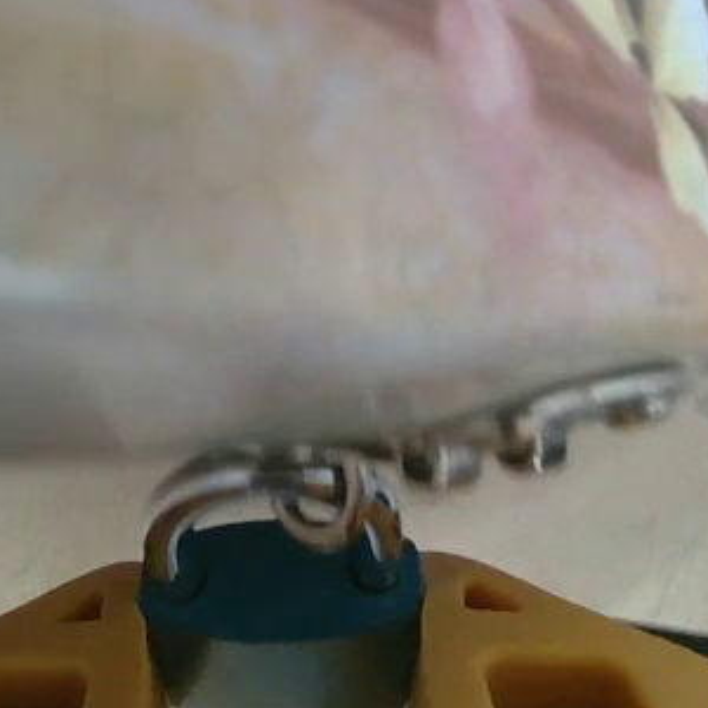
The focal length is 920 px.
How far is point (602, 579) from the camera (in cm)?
31.0
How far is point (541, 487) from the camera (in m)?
0.280
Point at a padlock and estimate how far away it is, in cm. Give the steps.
Pixel: (279, 619)
Endpoints: (140, 597), (423, 597)
Size in the image = 423 - 140 = 283 px
Physical size ~ 2.5 cm
Distance = focal length * physical size / size in the image = 920 * 2.5 / 283 = 8.1 cm
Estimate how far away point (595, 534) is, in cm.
30.6
